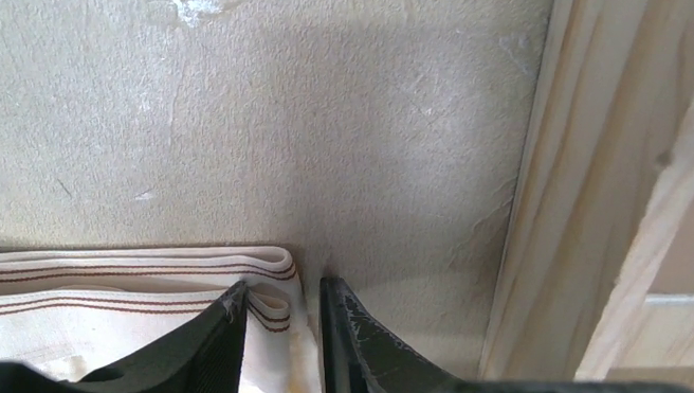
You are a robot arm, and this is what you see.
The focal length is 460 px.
> Now determine: point x=336, y=32 or point x=391, y=232, which is farther from the camera?
point x=391, y=232
> closer to camera: point x=591, y=300 or point x=438, y=265?
point x=591, y=300
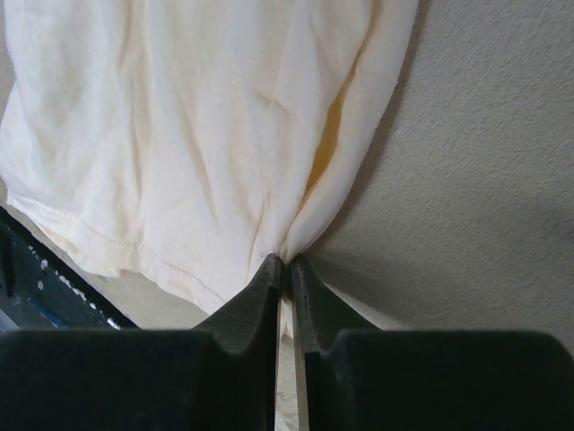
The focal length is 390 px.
> Now determine: point x=135, y=149 or point x=508, y=285, which is farther from the camera?
point x=135, y=149
> closer to camera: point x=169, y=65 or point x=426, y=91?
point x=426, y=91
